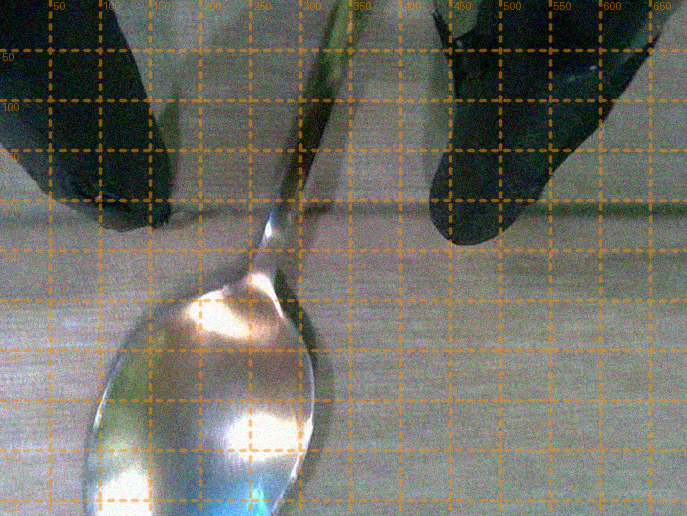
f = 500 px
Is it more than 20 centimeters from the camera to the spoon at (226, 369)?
No

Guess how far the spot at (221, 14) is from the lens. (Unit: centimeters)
10.3

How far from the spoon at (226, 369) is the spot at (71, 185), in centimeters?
4.6

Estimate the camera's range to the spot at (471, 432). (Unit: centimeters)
11.3

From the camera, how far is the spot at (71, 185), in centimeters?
7.4

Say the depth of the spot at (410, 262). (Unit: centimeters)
11.1

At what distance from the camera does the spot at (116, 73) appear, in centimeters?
8.0

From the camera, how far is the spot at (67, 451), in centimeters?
10.1

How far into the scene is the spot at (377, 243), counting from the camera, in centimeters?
11.0

